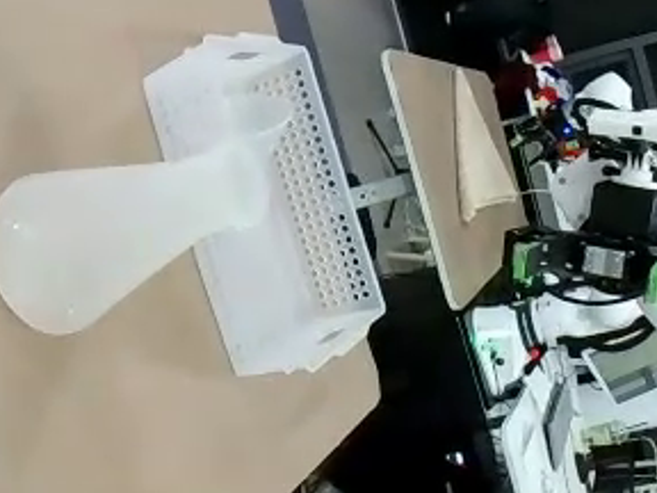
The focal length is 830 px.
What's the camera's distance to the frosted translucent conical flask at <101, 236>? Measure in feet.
1.6ft.

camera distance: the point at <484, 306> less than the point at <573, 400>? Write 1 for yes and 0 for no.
1

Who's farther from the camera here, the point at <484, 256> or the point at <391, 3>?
The point at <391, 3>.

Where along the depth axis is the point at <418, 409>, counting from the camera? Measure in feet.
6.6ft.

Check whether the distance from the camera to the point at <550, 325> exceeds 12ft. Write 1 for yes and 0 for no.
0

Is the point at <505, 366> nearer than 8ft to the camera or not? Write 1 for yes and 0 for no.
1

